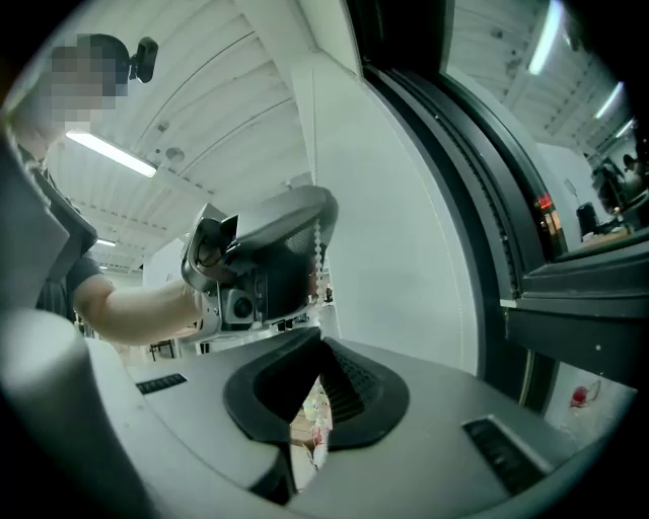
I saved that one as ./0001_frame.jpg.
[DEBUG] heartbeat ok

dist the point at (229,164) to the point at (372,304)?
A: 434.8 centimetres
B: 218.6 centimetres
B
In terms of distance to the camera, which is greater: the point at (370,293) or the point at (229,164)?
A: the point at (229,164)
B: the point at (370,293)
A
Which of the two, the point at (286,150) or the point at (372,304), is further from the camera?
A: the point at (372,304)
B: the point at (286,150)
B
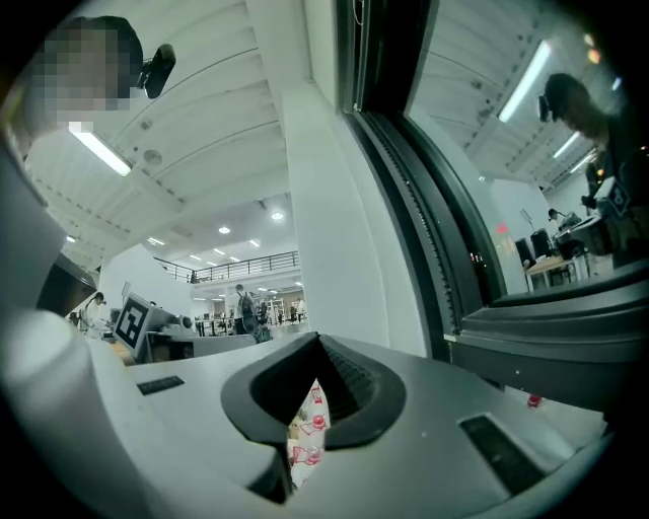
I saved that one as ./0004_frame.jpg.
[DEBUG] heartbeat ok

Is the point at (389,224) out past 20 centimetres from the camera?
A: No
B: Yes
B
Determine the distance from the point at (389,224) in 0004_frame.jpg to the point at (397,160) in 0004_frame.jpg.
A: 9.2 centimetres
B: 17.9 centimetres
B
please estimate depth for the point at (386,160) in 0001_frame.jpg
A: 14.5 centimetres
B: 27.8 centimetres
B
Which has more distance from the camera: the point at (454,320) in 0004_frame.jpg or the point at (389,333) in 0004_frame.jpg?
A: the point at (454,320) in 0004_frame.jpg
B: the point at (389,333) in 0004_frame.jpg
B
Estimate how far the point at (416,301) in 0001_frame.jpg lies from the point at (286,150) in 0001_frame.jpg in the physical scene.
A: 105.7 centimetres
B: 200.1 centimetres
B
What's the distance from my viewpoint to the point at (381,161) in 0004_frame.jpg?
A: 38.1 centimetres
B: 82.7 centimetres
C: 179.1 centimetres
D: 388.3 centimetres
A
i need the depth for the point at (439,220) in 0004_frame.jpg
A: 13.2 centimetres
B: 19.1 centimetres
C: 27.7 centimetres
C
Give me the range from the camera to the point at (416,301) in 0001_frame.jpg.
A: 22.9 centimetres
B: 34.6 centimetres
A
